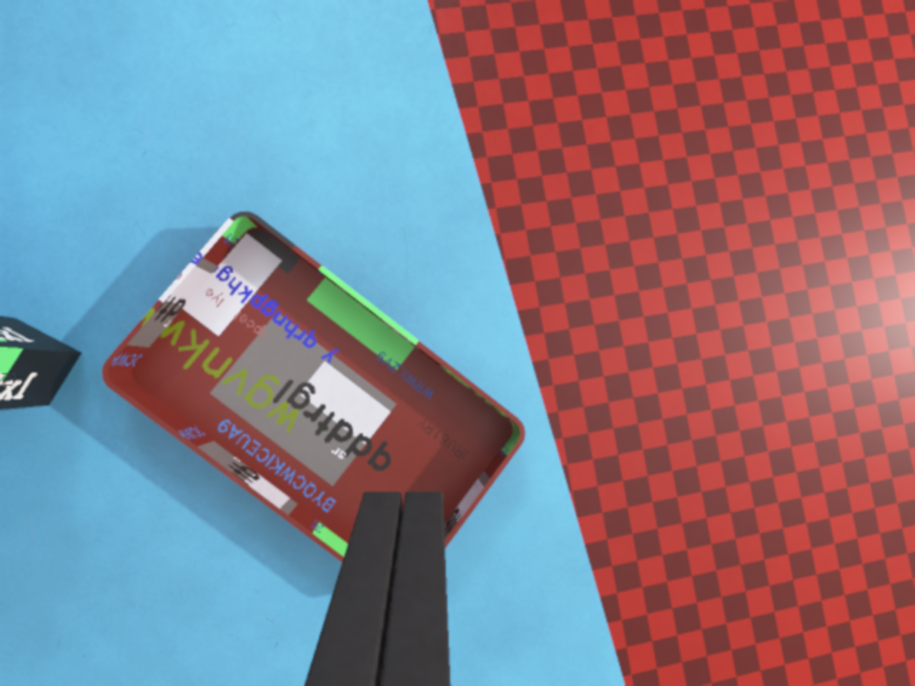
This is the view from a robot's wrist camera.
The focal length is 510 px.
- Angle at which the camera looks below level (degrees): 83
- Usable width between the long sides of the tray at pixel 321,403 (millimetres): 65
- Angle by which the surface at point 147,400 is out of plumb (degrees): 3
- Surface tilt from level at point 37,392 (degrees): 90
